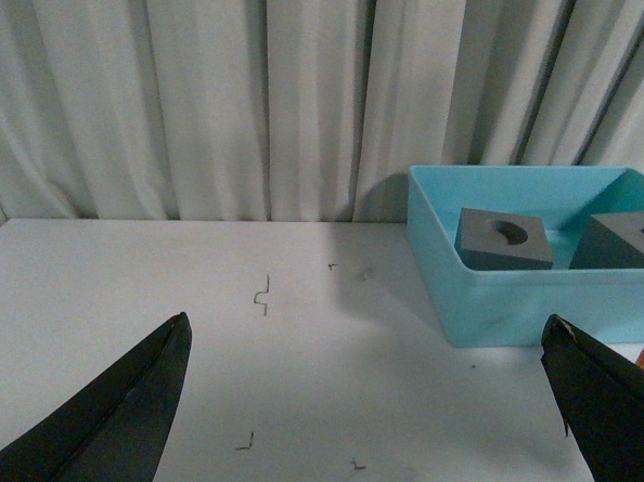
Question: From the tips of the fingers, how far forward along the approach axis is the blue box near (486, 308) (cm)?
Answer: The blue box near (486, 308): 23.0 centimetres.

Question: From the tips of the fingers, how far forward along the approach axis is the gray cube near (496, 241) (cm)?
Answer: The gray cube near (496, 241): 31.0 centimetres.

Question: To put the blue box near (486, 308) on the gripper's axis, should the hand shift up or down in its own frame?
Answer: For pointing at the blue box near (486, 308), the required vertical shift in the gripper's frame is down.

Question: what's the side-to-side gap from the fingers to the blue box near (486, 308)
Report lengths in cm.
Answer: Around 14.6 centimetres to the right.

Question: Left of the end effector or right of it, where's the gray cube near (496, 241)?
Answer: Right!

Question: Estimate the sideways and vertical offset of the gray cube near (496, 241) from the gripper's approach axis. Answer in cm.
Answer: It's 17.9 centimetres to the right and 17.0 centimetres down in the gripper's frame.

